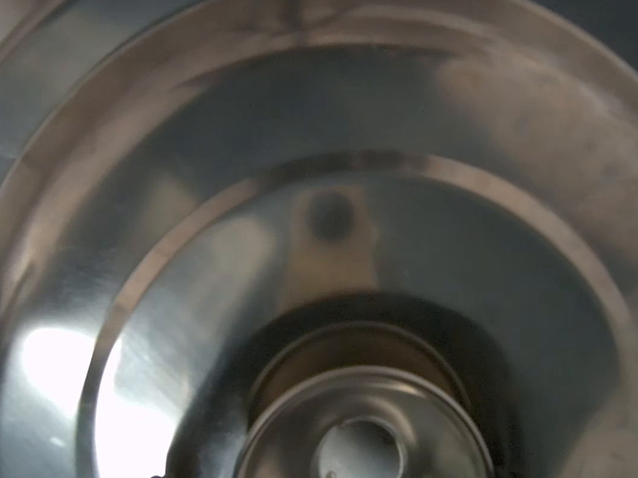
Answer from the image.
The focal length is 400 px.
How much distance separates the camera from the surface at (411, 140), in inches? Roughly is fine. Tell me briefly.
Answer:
Approximately 4 in.
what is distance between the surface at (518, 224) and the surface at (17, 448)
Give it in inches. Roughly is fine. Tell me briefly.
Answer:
Roughly 6 in.
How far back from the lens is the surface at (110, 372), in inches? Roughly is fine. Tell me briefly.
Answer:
Looks like 4 in.
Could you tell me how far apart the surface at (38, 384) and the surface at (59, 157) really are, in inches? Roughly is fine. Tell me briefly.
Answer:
Just about 2 in.
